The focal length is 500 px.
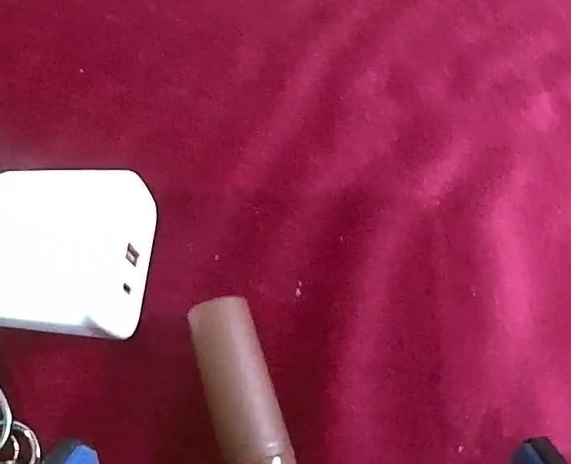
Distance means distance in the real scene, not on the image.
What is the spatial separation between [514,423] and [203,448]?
3.37 inches

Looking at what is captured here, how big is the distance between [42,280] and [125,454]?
0.051 metres

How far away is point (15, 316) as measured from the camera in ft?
0.375

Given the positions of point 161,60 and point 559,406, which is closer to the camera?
point 559,406

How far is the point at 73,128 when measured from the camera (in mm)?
163

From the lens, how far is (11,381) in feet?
0.419

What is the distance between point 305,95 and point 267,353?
85mm

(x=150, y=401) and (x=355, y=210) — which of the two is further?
(x=355, y=210)

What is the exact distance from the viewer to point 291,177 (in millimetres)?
152

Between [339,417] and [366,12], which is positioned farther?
[366,12]

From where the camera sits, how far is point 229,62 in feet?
0.561

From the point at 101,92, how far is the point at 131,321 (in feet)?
0.293

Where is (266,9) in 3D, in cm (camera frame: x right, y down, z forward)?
(-0.8, -8.6, 18.2)

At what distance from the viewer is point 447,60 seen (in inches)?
6.73

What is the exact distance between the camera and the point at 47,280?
114 millimetres

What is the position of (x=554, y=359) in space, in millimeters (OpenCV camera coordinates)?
(79, 36, 130)

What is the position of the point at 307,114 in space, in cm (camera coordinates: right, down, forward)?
(0.7, -3.8, 16.1)

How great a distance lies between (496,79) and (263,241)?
105 millimetres

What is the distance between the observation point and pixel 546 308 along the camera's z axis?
136mm

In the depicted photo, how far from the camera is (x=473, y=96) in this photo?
0.165 metres

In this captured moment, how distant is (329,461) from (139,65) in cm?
14.7
